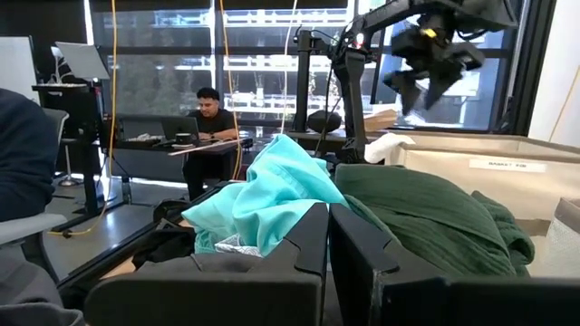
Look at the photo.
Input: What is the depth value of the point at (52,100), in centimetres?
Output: 216.2 centimetres.
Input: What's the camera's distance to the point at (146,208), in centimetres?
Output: 304.0 centimetres.
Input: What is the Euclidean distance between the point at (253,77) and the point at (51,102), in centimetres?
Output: 188.5 centimetres.
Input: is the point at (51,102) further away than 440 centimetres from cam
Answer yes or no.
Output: No.
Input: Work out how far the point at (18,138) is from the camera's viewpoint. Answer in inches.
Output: 33.7 inches.
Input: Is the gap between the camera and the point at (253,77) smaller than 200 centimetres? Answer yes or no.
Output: No.
